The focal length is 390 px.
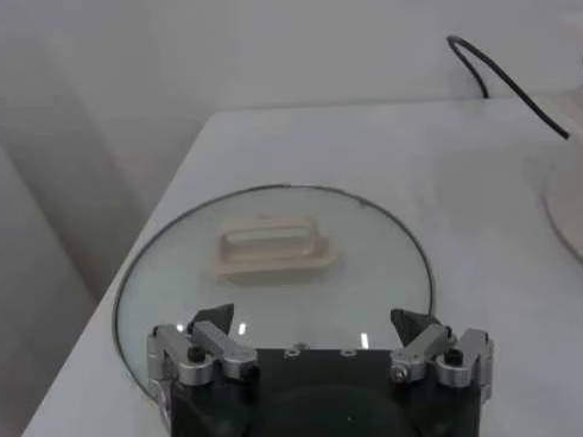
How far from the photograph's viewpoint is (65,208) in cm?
82.9

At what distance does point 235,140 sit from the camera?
578 millimetres

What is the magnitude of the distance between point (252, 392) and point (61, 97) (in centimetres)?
71.6

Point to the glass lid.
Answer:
(172, 267)

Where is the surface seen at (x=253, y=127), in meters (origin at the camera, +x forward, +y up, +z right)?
(0.609, 0.141, -0.059)

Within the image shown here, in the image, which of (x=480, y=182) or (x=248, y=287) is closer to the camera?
(x=248, y=287)

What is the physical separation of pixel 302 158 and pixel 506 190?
0.813ft

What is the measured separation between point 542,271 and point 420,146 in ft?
0.779

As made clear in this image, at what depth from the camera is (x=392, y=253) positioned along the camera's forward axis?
0.367 m

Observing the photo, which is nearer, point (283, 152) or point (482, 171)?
point (482, 171)

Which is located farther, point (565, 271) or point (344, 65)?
point (344, 65)

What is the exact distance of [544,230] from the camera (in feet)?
1.245

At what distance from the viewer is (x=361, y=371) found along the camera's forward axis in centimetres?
14.7

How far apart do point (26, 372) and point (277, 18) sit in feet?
2.225

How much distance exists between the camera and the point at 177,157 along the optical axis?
735 mm

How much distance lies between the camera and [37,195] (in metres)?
0.813

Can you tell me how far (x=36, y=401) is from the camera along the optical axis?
64.2 centimetres

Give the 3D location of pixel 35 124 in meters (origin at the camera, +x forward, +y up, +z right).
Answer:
(0.710, 0.172, -0.469)
